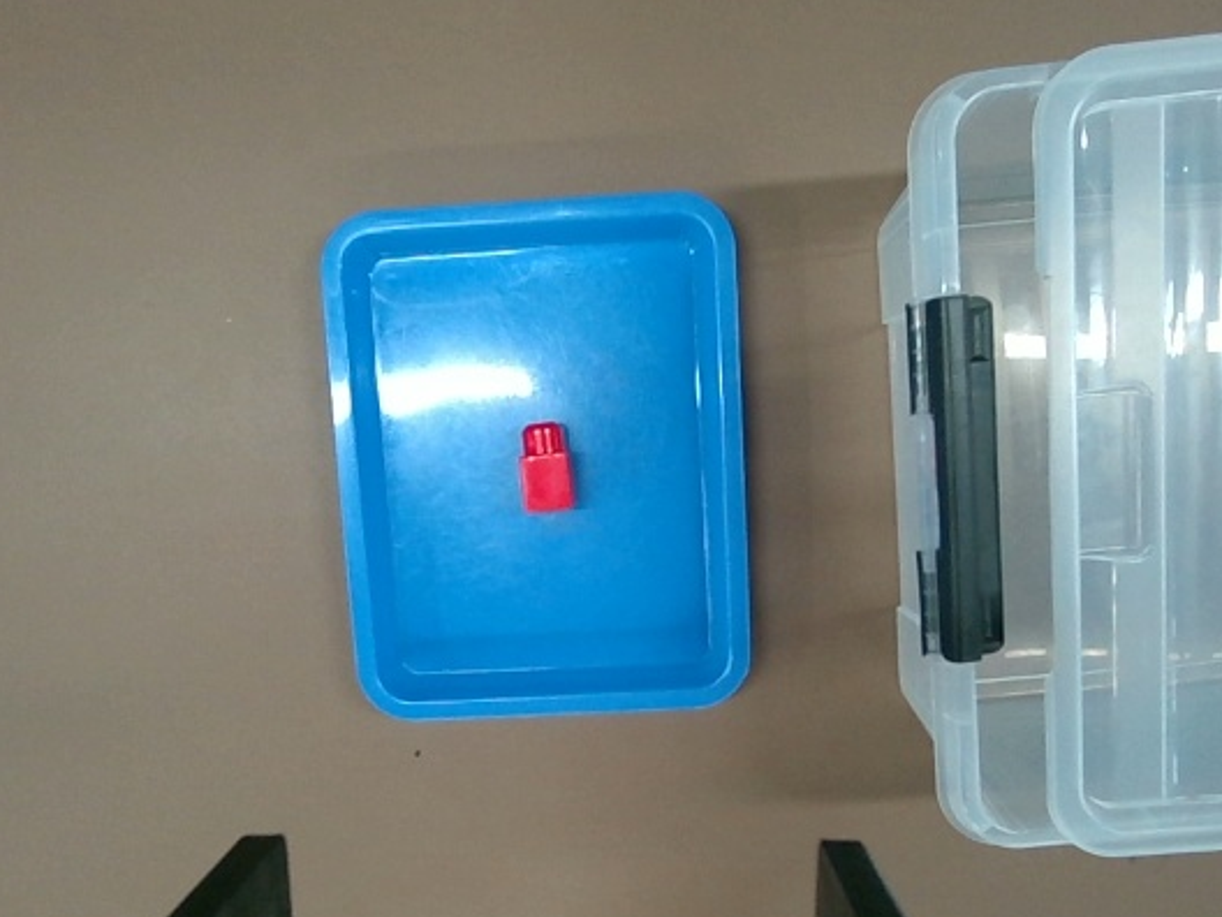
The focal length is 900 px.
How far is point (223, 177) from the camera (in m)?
0.589
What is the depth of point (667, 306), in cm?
59.5
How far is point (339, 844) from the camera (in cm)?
65.1
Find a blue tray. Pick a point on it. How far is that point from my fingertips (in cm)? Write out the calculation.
Where the fingertips would meet: pixel (552, 893), depth ≈ 16.4 cm
Blue tray: pixel (487, 323), depth ≈ 59.8 cm
Ahead = object depth - fingertip depth = 59.8 - 16.4 = 43.4 cm
Right of the fingertips ≈ -7.1 cm
Down from the fingertips ≈ -21.6 cm
Total distance = √(ahead² + right² + down²) = √(43.4² + (-7.1)² + (-21.6)²) = 49.0 cm
